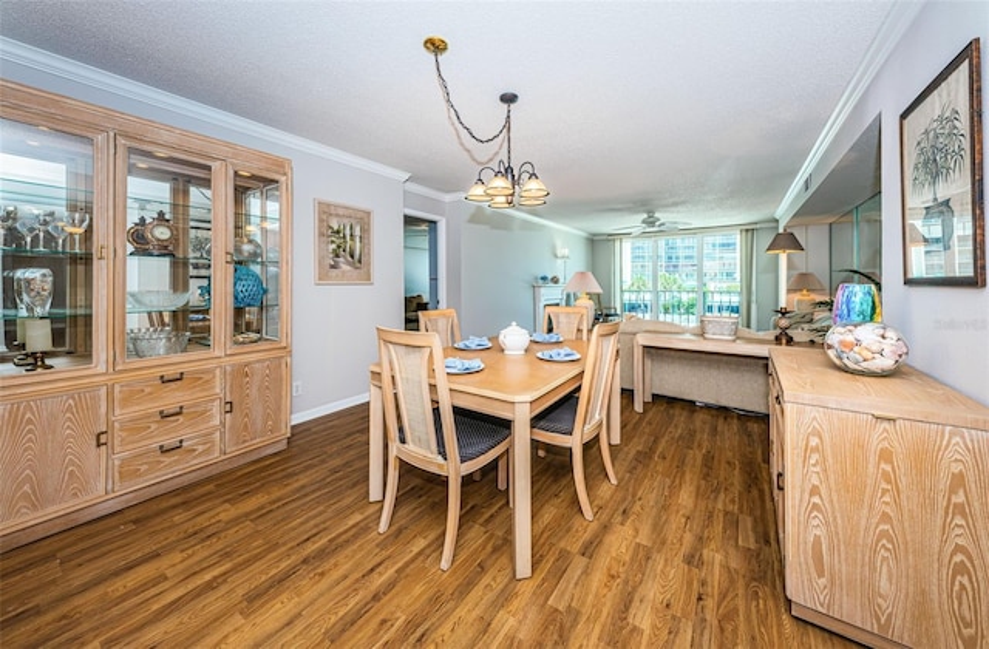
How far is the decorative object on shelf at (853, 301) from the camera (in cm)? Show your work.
Edge pixels: (833, 304), (880, 304)
Physical span ≈ 20.6 cm
Span in the image = 880 - 833 = 47 px
Focal length ≈ 400 px
Distance = focal length · physical span / span in the image = 400 · 20.6 / 47 = 175.3 cm
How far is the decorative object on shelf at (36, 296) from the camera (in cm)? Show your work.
Edge pixels: (33, 267), (33, 318)
Physical span ≈ 24.3 cm
Span in the image = 318 - 267 = 51 px
Distance = focal length · physical span / span in the image = 400 · 24.3 / 51 = 190.6 cm
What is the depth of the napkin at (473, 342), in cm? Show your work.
Edge pixels: (455, 345), (491, 345)
Physical span ≈ 24.5 cm
Span in the image = 491 - 455 = 36 px
Distance = focal length · physical span / span in the image = 400 · 24.5 / 36 = 272.2 cm
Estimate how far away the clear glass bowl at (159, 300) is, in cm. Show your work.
Edge pixels: (127, 300), (189, 300)
Physical span ≈ 35.6 cm
Span in the image = 189 - 127 = 62 px
Distance = focal length · physical span / span in the image = 400 · 35.6 / 62 = 229.7 cm
